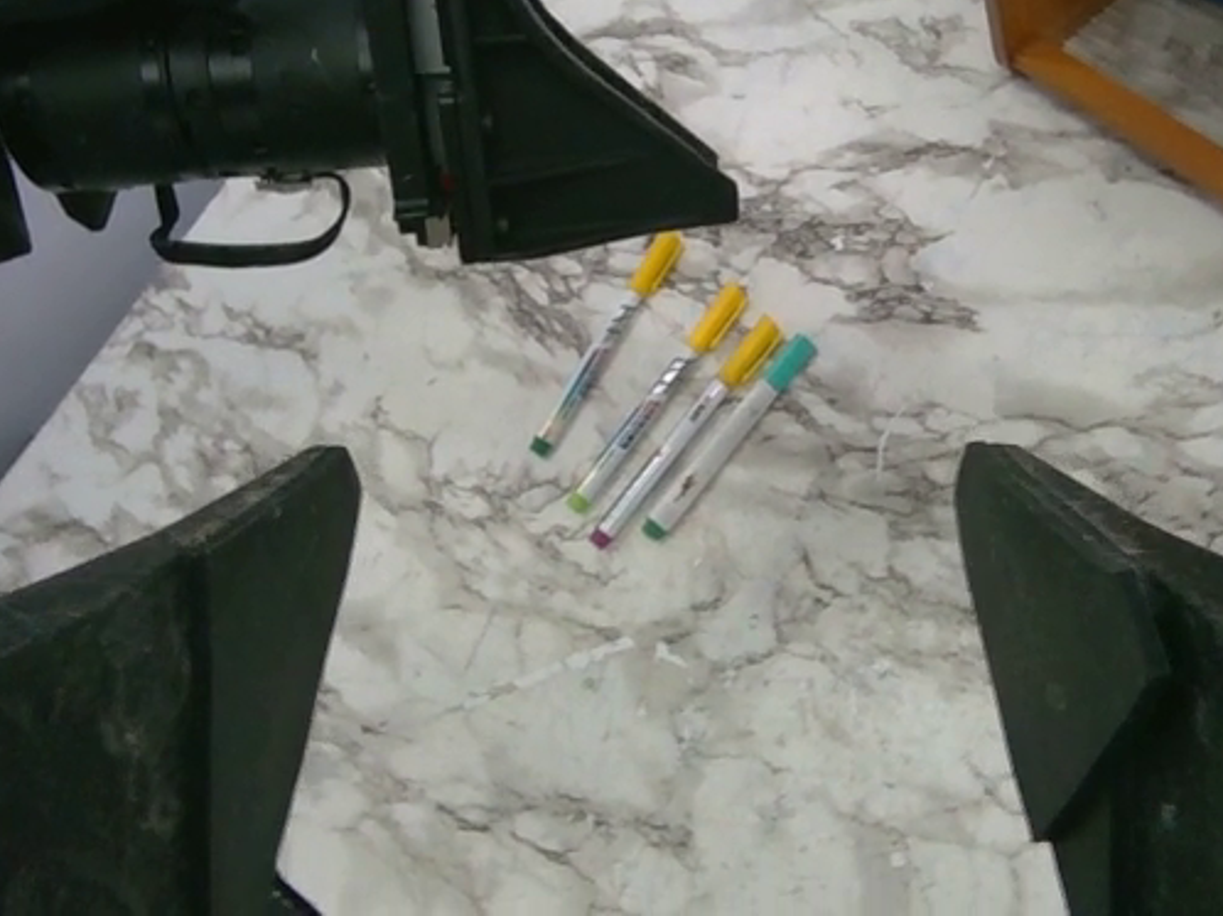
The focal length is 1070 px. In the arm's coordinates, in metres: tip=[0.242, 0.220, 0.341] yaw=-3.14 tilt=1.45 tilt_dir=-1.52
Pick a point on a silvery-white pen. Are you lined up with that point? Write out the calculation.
Silvery-white pen: pixel (733, 300)
Where the gripper would land if lowered vertically: (974, 802)
Offset right in the picture ≈ -0.087 m
Offset up in the picture ≈ 0.244 m
Picture right, in the arm's axes = (cos(yaw), sin(yaw)) = (cos(-3.14), sin(-3.14)) = (-1.000, -0.002)
Picture up, in the arm's axes = (-sin(yaw), cos(yaw)) = (0.002, -1.000)
Move = offset right × picture right + offset up × picture up = -0.087 × (-1.000, -0.002) + 0.244 × (0.002, -1.000) = (0.087, -0.244) m
Goal = tip + move = (0.242, 0.220) + (0.087, -0.244) = (0.329, -0.024) m
Distance to move = √(0.087² + (-0.244)²) = 0.259 m
Lined up (within 0.02 m)? 0.259 ≥ 0.02, so no
